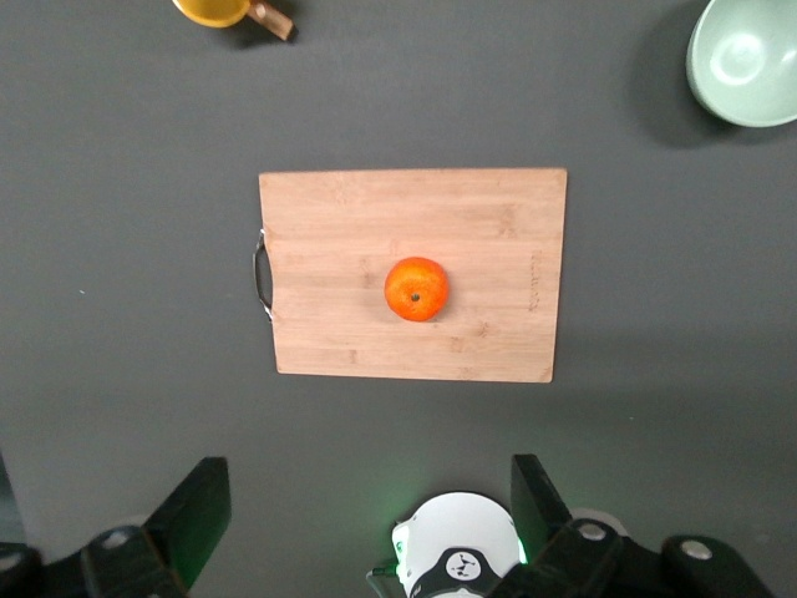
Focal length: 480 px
Question: Find the distance between the orange at pixel x=416, y=283 and the camera.
Answer: 48.5 cm

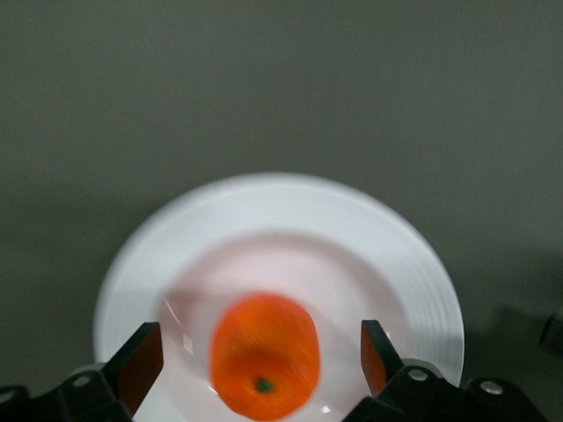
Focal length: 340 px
Question: Find the distance between the white plate at pixel x=305, y=237 and the camera.
Answer: 20.7 cm

